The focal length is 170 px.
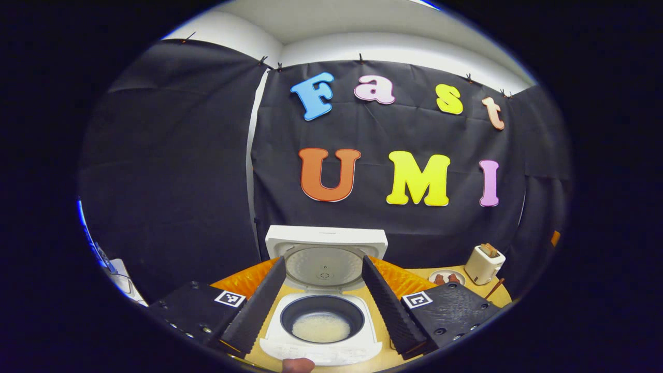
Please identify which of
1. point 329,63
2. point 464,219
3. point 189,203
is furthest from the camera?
point 329,63

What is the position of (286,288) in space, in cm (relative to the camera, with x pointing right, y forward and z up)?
(-16.3, 50.8, -43.2)

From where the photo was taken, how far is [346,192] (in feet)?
2.65

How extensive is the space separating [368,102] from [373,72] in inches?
10.04

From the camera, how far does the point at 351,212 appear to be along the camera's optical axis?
800mm

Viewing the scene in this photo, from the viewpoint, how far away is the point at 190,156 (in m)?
0.54

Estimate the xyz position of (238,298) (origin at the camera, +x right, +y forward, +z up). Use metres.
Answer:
(-0.051, 0.061, -0.070)

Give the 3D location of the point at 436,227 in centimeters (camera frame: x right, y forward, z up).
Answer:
(54.1, 69.0, -22.6)

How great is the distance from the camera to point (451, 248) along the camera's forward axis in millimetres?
652

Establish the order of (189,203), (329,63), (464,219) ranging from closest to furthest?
(189,203), (464,219), (329,63)

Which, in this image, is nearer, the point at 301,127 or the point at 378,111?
the point at 378,111

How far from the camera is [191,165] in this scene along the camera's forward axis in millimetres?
554

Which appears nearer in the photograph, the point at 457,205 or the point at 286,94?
the point at 457,205

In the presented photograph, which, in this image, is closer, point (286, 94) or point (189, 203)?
point (189, 203)

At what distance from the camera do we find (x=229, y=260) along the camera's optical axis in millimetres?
735

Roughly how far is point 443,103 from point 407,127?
1.008ft

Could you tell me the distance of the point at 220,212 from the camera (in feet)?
2.32

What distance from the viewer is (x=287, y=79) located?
80.0cm

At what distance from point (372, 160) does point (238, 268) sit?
3.387 ft

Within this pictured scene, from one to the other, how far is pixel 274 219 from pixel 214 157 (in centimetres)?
51.3

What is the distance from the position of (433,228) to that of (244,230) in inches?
40.41

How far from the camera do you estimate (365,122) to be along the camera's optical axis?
760 millimetres

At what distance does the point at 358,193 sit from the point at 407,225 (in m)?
0.31
